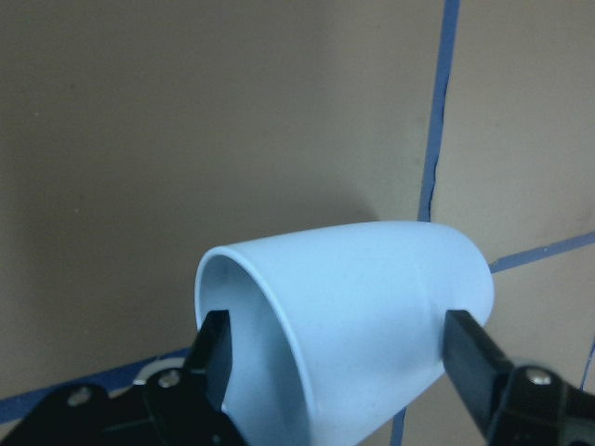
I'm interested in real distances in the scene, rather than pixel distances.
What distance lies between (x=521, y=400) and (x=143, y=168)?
0.134 metres

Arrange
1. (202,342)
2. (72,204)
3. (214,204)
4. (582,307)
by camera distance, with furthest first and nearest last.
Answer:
1. (582,307)
2. (214,204)
3. (72,204)
4. (202,342)

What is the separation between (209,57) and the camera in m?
0.155

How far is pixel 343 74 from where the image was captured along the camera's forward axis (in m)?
0.185

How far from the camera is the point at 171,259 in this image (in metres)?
0.170

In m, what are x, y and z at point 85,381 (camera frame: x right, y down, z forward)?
(-0.084, 0.061, 0.166)

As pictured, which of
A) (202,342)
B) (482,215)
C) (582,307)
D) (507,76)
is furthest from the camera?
(582,307)

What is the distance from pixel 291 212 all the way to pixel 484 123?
0.124 metres

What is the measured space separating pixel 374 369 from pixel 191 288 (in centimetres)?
8.6

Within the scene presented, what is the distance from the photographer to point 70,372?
0.533 ft

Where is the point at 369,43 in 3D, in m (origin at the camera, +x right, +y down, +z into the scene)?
(0.028, -0.077, 0.187)

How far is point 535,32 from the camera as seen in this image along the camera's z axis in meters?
0.238

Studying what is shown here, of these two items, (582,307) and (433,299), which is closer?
(433,299)

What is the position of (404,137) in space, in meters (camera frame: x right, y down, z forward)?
(0.049, -0.041, 0.212)

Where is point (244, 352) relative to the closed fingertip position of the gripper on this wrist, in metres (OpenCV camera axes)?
(-0.035, 0.013, 0.011)

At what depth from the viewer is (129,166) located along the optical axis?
6.00 inches

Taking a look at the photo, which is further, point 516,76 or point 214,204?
point 516,76

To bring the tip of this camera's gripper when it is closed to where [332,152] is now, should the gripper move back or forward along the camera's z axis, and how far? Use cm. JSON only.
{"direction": "forward", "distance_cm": 3.4}

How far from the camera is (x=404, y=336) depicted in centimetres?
13.2

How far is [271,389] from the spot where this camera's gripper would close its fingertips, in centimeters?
3.7

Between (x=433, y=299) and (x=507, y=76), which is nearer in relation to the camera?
(x=433, y=299)

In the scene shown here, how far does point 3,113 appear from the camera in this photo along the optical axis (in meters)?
0.130

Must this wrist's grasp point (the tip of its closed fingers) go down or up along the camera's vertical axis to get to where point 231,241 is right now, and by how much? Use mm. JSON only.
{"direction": "up", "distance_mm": 31}

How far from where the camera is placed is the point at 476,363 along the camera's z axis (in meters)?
0.122

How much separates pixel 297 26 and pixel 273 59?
0.016 m

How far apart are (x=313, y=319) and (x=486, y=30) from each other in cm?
18.3
